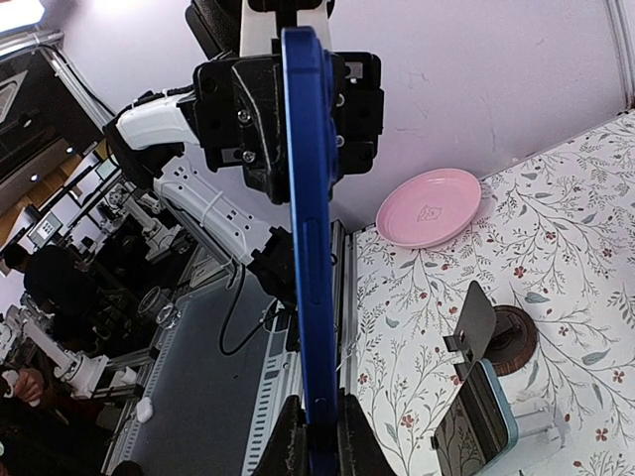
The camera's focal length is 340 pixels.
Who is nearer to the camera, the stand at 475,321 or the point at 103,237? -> stand at 475,321
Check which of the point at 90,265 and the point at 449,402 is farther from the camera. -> point at 90,265
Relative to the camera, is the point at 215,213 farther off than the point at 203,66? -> Yes
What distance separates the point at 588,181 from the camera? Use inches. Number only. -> 16.1
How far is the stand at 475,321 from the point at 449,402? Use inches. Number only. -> 3.8
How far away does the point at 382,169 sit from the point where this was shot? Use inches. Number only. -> 26.1
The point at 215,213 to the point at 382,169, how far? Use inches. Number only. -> 13.8
